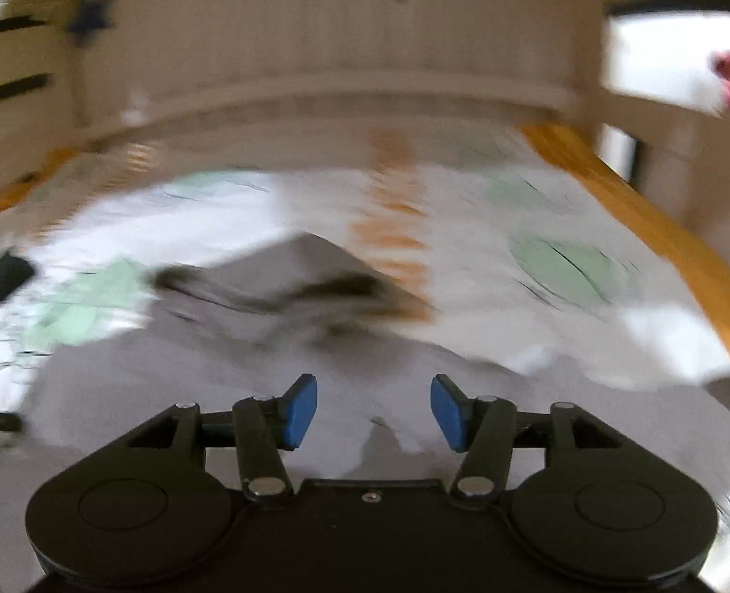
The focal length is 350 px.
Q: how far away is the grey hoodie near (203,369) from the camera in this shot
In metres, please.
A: 0.262 metres.
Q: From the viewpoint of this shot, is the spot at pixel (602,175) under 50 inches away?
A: Yes
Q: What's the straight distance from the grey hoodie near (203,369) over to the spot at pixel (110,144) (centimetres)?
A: Just about 130.8 centimetres.
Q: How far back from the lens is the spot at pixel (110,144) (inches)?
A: The spot at pixel (110,144) sits about 39.8 inches away.
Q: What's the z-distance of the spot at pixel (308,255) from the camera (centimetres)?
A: Looks like 42.2 centimetres.
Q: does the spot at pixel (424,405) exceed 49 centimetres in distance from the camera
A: No
